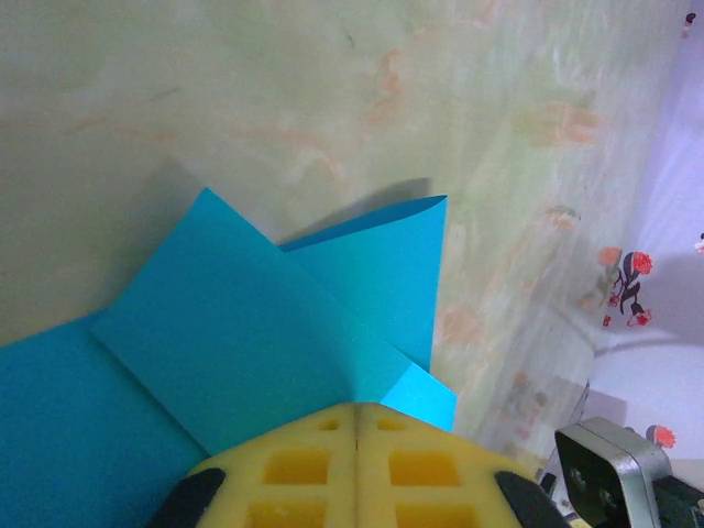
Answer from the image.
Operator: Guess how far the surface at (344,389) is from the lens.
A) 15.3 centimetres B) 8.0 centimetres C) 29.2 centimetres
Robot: B
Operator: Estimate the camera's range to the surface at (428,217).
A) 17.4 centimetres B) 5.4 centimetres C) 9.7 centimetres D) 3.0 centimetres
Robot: C
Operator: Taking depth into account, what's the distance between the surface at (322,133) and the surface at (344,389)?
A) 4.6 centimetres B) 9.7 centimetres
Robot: A
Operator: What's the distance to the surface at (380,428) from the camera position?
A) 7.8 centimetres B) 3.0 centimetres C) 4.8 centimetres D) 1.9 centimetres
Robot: A
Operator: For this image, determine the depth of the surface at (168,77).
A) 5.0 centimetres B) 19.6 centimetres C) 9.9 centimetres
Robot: A
